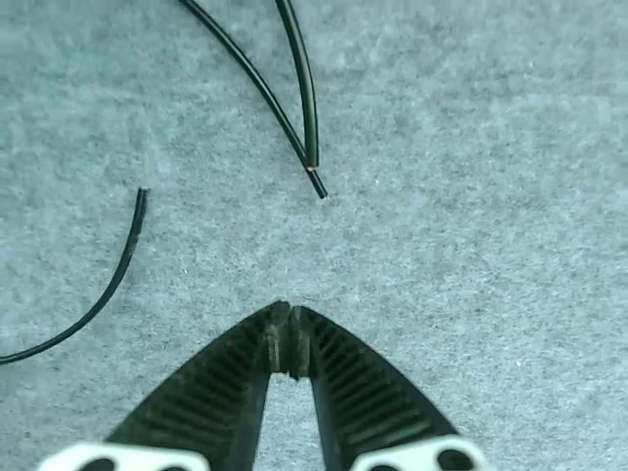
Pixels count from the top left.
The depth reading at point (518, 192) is 17 cm.
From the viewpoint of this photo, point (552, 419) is 23 cm away.
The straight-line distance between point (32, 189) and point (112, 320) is 7 cm.
